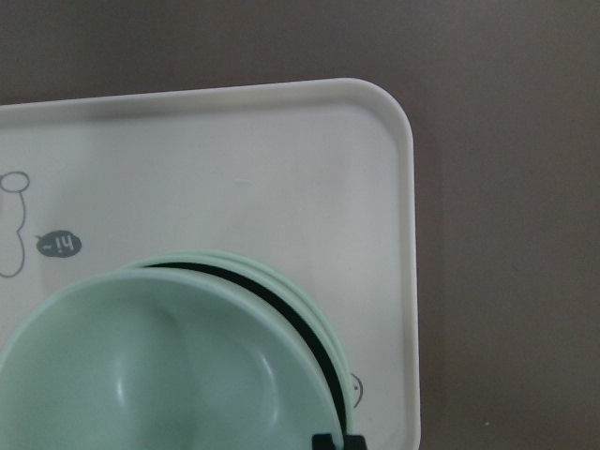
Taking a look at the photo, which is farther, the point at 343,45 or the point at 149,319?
the point at 343,45

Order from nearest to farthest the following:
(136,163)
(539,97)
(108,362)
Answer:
(108,362) → (539,97) → (136,163)

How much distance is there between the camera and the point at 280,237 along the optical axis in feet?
0.783

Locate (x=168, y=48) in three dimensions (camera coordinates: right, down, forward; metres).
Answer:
(-0.073, -0.096, 0.237)

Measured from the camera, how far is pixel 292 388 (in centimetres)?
20.6

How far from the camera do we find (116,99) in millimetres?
238

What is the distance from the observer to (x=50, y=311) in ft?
0.602

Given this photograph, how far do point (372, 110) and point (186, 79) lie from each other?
10.3cm

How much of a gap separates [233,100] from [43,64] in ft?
0.371

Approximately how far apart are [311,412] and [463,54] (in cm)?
19.0

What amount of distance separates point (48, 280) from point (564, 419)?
302 millimetres

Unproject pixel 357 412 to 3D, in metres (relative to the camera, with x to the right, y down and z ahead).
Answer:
(0.032, 0.106, 0.244)

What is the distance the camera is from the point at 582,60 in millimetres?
216

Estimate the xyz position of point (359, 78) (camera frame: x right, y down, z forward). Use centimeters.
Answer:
(3.1, -7.6, 22.8)

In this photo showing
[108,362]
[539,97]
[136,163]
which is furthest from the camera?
[136,163]

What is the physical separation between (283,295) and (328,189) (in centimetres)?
6.2

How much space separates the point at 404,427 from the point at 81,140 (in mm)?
243

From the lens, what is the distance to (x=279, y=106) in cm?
23.2

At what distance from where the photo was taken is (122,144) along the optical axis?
0.798 ft

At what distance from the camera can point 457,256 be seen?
23.2 centimetres

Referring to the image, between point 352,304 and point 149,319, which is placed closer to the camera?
point 149,319

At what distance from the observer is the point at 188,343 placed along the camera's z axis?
211mm
